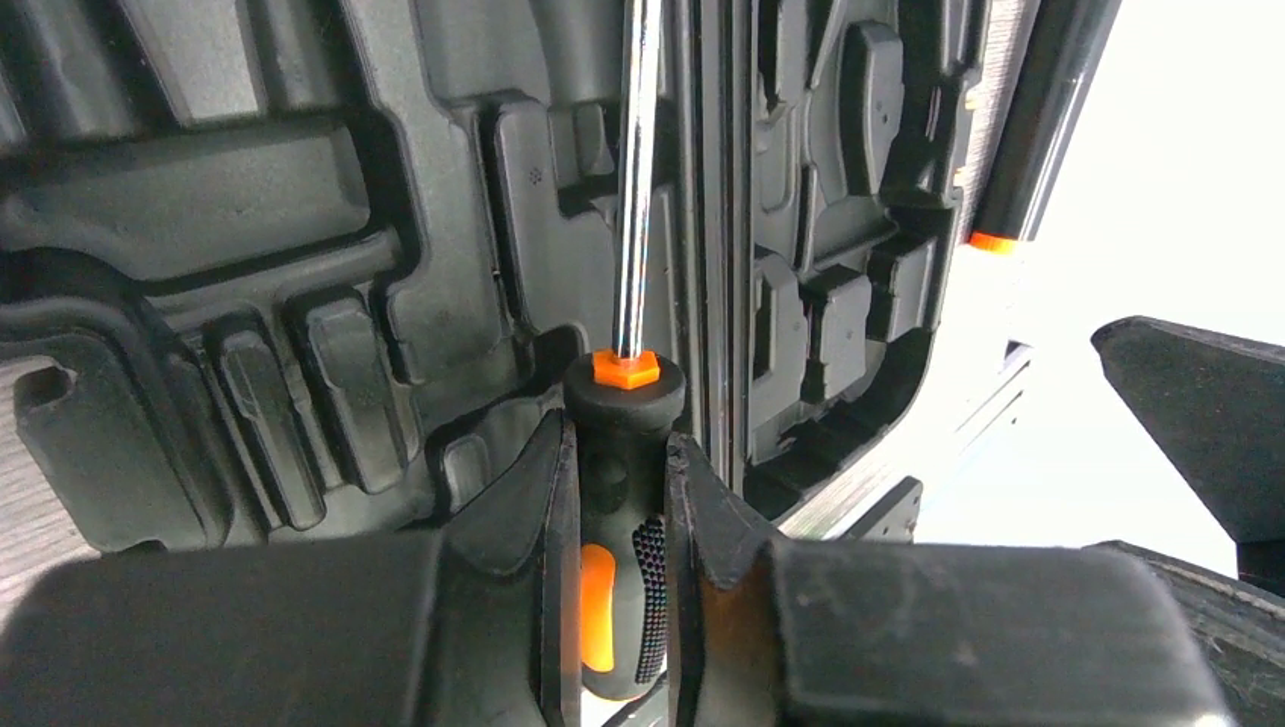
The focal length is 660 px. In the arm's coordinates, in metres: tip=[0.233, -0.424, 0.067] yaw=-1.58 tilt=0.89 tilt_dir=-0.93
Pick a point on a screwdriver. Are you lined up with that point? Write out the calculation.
Screwdriver: at (622, 382)
Spot straight below the gripper: (539, 400)
Gap right in the picture ~ -0.011 m (measured in the arm's xy plane; from this camera angle, the point appears right of the landing spot)
Gap up in the picture ~ 0.023 m
Picture right, in the arm's axes = (cos(yaw), sin(yaw)) = (cos(-1.58), sin(-1.58)) = (-0.009, -1.000)
Picture up, in the arm's axes = (-sin(yaw), cos(yaw)) = (1.000, -0.009)
Move = gap right * picture right + gap up * picture up = -0.011 * (-0.009, -1.000) + 0.023 * (1.000, -0.009) = (0.023, 0.011) m
Target = tip + move = (0.233, -0.424) + (0.023, 0.011) = (0.256, -0.413) m
Distance to move = sqrt(0.023**2 + 0.011**2) = 0.025 m
Lined up (within 0.02 m)? 0.025 >= 0.02, so no
